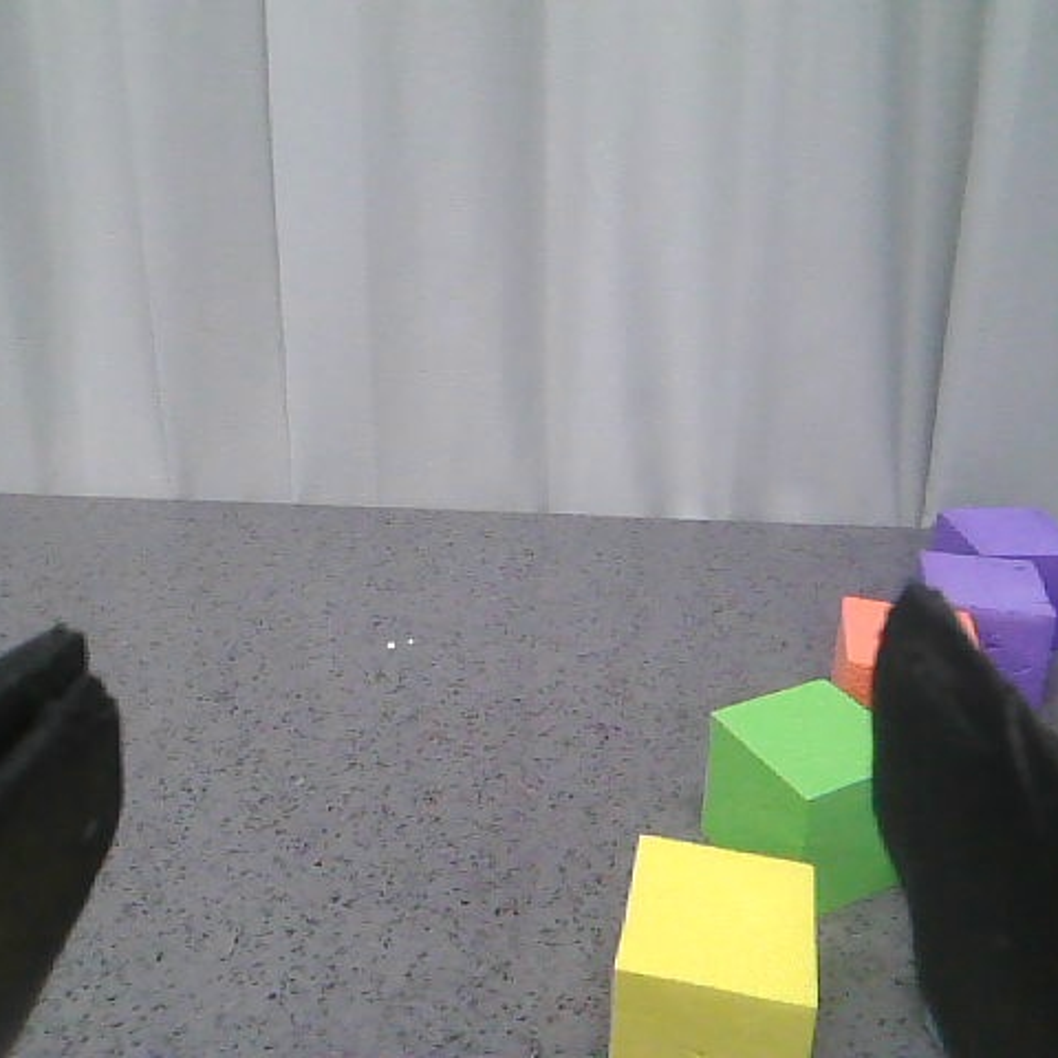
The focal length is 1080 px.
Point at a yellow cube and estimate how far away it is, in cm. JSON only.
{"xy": [719, 964], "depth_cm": 33.0}
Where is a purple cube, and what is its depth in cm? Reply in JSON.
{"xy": [1001, 589], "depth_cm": 55.2}
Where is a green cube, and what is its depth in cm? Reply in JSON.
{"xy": [792, 750], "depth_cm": 42.6}
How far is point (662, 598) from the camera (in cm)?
66.4
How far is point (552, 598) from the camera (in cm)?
66.3
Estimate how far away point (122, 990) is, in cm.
39.5
